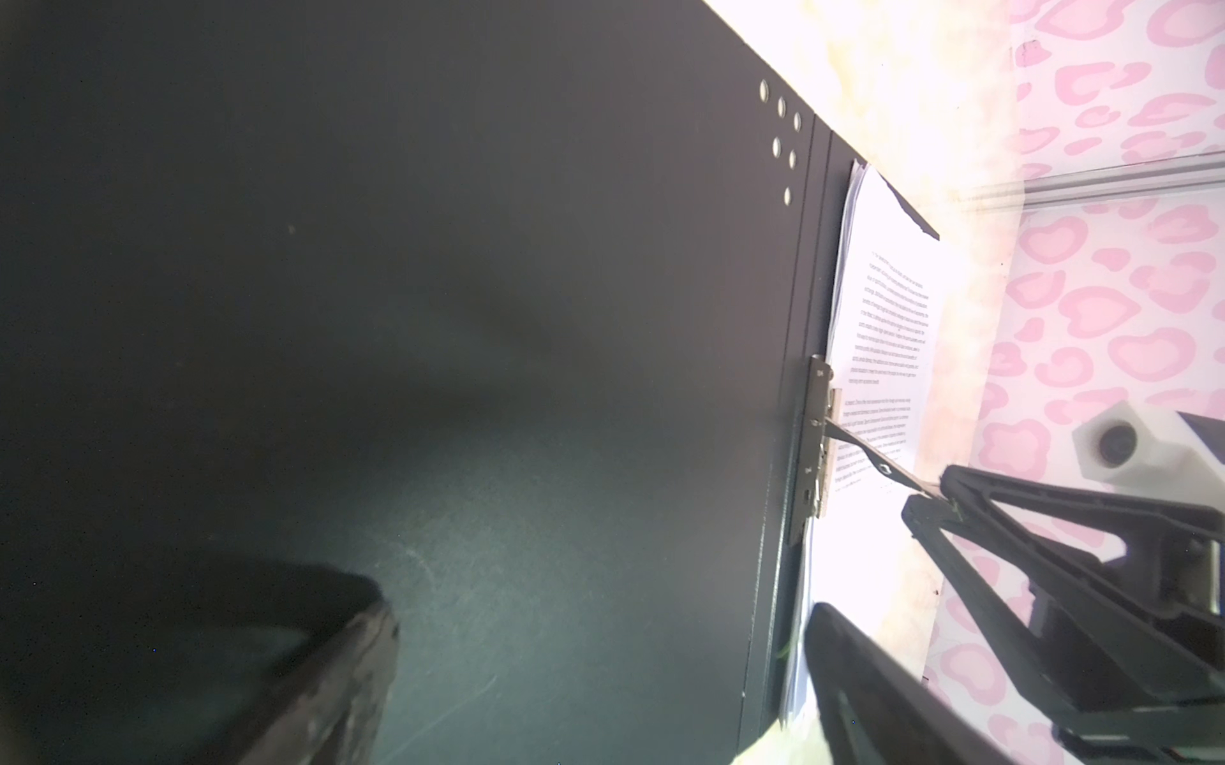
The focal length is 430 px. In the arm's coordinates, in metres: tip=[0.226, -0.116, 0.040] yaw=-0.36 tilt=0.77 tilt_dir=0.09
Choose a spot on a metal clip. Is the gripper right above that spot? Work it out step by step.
Metal clip: pixel (818, 437)
Going straight down, the gripper lands at: (516, 565)
Offset right in the picture: about 0.188 m
Offset up in the picture: about 0.000 m
Picture right, in the arm's axes = (cos(yaw), sin(yaw)) = (cos(-0.36), sin(-0.36)) = (0.936, -0.352)
Picture up, in the arm's axes = (-sin(yaw), cos(yaw)) = (0.352, 0.936)
Move = offset right * picture right + offset up * picture up = 0.188 * (0.936, -0.352) + 0.000 * (0.352, 0.936) = (0.176, -0.066) m
Target = tip + move = (0.226, -0.116) + (0.176, -0.066) = (0.402, -0.182) m
Distance to move = sqrt(0.176^2 + (-0.066)^2) = 0.188 m
Lined up (within 0.02 m)? 0.188 >= 0.02, so no
